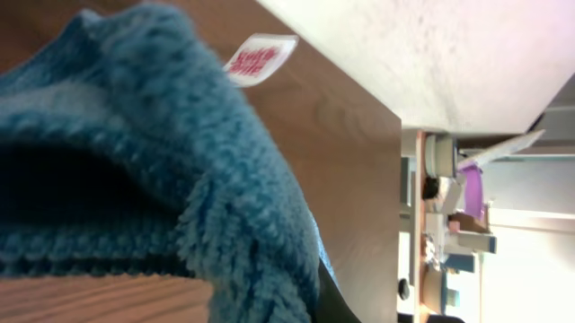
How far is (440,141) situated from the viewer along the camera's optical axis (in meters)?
1.23

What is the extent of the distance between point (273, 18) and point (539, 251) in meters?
3.62

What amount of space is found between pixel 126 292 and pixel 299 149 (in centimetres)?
25.2

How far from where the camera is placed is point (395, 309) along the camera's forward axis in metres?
0.86

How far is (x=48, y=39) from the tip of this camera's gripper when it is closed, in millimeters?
180

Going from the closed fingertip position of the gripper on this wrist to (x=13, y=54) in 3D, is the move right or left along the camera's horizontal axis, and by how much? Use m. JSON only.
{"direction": "left", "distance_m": 0.141}

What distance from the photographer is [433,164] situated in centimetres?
122.9

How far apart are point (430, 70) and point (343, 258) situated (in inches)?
15.99

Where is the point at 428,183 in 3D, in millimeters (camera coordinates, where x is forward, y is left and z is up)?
(1243, -594, -93)

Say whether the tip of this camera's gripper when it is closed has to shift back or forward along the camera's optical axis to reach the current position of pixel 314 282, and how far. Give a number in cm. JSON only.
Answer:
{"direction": "back", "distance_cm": 2.7}

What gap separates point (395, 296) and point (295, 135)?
0.70 metres

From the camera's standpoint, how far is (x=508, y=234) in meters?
2.96

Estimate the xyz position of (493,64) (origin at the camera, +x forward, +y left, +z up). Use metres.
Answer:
(0.554, -0.392, 0.187)

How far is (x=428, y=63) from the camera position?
54.6cm

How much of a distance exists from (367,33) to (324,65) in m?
0.08

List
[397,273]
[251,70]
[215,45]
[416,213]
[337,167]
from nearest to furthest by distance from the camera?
[215,45] → [251,70] → [337,167] → [397,273] → [416,213]

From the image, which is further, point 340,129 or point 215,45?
point 340,129

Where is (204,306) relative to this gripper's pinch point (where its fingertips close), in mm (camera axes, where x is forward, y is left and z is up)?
(159, 73, -93)

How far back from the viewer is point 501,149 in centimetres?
128.0

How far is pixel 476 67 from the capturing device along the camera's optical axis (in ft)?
1.86

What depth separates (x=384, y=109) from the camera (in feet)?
2.46

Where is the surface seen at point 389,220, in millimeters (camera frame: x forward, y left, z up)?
(787, -271, -158)

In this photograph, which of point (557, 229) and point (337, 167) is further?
point (557, 229)

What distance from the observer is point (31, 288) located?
0.510 feet

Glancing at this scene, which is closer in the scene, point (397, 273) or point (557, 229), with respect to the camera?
point (397, 273)

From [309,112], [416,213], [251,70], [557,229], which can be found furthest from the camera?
[557,229]

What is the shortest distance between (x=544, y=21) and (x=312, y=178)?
39.9 cm
